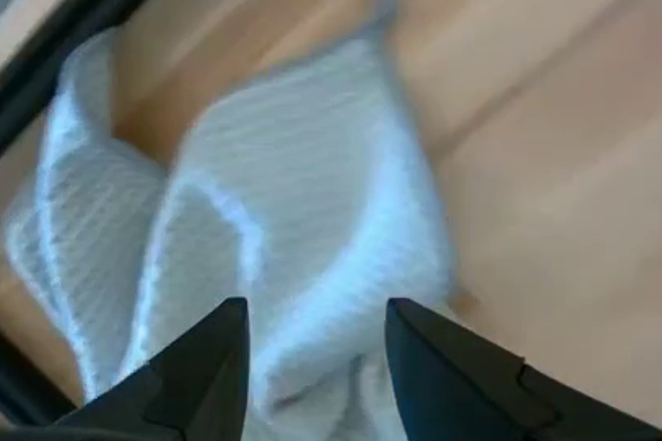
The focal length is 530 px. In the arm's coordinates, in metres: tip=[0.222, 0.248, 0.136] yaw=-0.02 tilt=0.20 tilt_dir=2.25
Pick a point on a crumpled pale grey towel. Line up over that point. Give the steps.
Crumpled pale grey towel: pixel (252, 209)
Going straight down, the gripper lands at: (332, 223)
Error right in the picture ≈ -0.033 m
Error up in the picture ≈ 0.006 m
Picture right, in the arm's axes = (cos(yaw), sin(yaw)) = (cos(-0.02), sin(-0.02)) = (1.000, -0.020)
Picture up, in the arm's axes = (-sin(yaw), cos(yaw)) = (0.020, 1.000)
Move = error right * picture right + error up * picture up = -0.033 * (1.000, -0.020) + 0.006 * (0.020, 1.000) = (-0.033, 0.007) m
Target = tip + move = (0.222, 0.248) + (-0.033, 0.007) = (0.189, 0.255) m
Length of the move = sqrt((-0.033)^2 + 0.007^2) = 0.034 m
Lined up before the move (within 0.02 m)? 0.034 >= 0.02, so no
